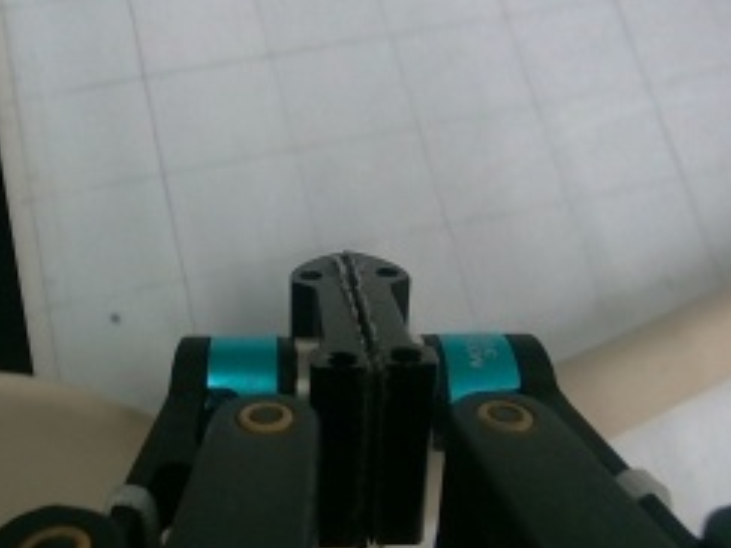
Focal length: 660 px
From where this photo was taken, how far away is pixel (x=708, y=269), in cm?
About 12.8 cm

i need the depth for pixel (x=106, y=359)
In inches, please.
About 4.0 in

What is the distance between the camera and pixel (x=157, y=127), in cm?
About 11.4 cm

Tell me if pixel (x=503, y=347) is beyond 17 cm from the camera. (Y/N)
N

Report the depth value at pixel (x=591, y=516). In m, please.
About 0.056 m

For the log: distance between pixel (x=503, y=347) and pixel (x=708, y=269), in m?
About 0.067 m

